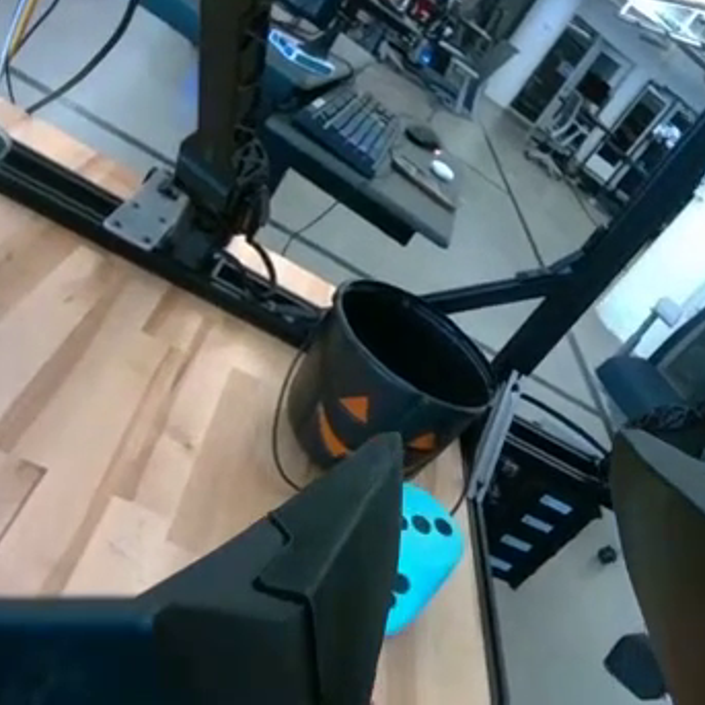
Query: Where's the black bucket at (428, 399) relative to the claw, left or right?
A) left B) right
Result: A
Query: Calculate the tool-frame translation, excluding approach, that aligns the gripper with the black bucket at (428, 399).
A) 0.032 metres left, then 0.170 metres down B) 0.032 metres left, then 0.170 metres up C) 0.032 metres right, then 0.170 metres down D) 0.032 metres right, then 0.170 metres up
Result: A
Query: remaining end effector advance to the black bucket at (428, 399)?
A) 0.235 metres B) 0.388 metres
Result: B
